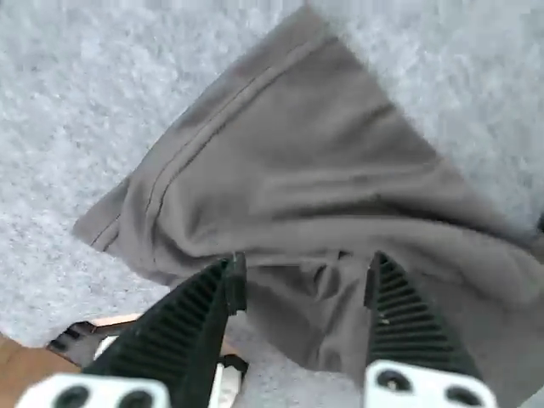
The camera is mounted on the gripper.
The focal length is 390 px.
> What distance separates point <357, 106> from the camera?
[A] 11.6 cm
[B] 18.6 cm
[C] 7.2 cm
[B] 18.6 cm
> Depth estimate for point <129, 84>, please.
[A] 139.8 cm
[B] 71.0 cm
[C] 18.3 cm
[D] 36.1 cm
[C] 18.3 cm
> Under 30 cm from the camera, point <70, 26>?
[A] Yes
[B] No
[A] Yes
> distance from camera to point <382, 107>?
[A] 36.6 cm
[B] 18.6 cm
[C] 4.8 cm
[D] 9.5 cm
[B] 18.6 cm
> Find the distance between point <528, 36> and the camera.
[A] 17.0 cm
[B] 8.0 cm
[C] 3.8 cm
[A] 17.0 cm
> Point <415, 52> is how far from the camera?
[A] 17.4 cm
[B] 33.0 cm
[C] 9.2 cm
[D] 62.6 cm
[A] 17.4 cm
